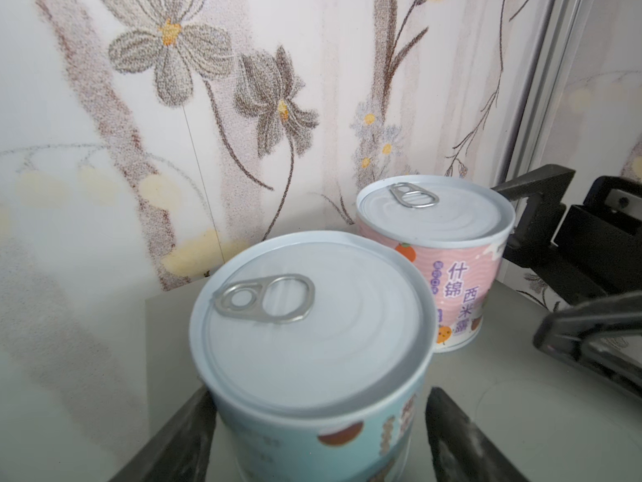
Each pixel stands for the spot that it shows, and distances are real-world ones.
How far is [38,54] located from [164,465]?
0.841 ft

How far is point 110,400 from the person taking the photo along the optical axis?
0.991 feet

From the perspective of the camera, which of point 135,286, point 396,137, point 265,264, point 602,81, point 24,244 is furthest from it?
point 602,81

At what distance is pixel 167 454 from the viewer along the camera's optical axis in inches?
2.61

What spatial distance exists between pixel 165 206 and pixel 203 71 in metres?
0.119

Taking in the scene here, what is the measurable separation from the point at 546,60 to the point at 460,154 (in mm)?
209

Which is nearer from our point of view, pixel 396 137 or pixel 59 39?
pixel 59 39

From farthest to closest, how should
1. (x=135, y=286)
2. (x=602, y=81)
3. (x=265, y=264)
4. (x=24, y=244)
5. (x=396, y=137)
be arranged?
(x=602, y=81) → (x=396, y=137) → (x=135, y=286) → (x=24, y=244) → (x=265, y=264)

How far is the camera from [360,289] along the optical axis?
0.302 feet

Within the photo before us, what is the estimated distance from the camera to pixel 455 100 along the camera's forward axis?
1.429 ft

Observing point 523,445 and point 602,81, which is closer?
point 523,445

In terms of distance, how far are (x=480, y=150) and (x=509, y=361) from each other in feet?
1.635

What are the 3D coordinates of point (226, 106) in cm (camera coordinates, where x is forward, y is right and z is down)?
(26.1, -9.0, -12.0)

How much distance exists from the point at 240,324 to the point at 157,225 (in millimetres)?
230

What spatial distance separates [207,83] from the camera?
0.804ft

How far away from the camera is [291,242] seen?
114mm

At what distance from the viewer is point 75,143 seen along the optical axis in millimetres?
212

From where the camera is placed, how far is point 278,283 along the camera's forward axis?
0.315 ft

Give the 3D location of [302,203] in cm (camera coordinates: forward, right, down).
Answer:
(35.1, -2.3, -4.4)

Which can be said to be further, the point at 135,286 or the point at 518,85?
the point at 518,85

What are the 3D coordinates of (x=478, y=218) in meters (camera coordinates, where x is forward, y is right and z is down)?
(0.130, 0.074, -0.010)

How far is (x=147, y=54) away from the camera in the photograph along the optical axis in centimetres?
21.5

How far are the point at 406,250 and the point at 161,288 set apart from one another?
0.270m
